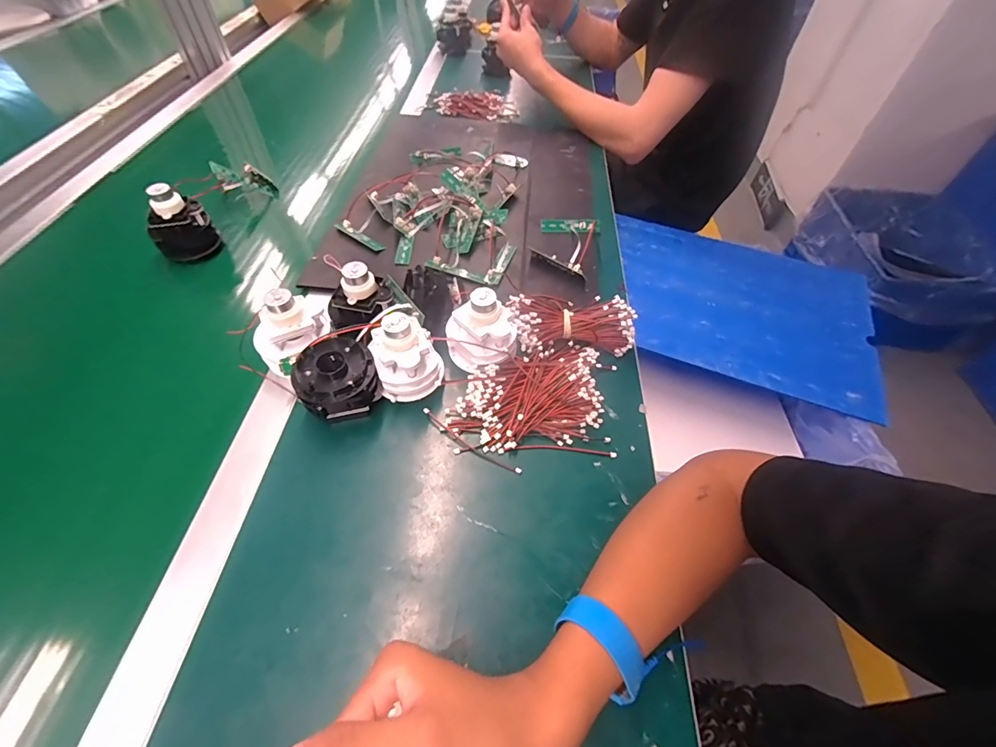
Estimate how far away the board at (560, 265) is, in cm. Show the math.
Edge pixels: (529, 249), (589, 249)
Physical size ≈ 7.7 cm
Size in pixels = 589 - 529 = 60 px
Focal length ≈ 420 px
Depth = focal length · physical size / size in pixels = 420 · 7.7 / 60 = 53.9 cm
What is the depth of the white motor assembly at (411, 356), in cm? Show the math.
Edge pixels: (393, 311), (419, 400)
Physical size ≈ 8.6 cm
Size in pixels = √((419 - 393)² + (400 - 311)²) = 93 px
Depth = focal length · physical size / size in pixels = 420 · 8.6 / 93 = 38.8 cm
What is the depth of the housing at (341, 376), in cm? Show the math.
Edge pixels: (290, 377), (378, 378)
Physical size ≈ 8.1 cm
Size in pixels = √((378 - 290)² + (378 - 377)²) = 88 px
Depth = focal length · physical size / size in pixels = 420 · 8.1 / 88 = 38.7 cm
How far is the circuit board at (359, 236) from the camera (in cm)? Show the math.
Edge pixels: (338, 222), (380, 252)
Physical size ≈ 6.7 cm
Size in pixels = √((380 - 338)² + (252 - 222)²) = 52 px
Depth = focal length · physical size / size in pixels = 420 · 6.7 / 52 = 54.1 cm
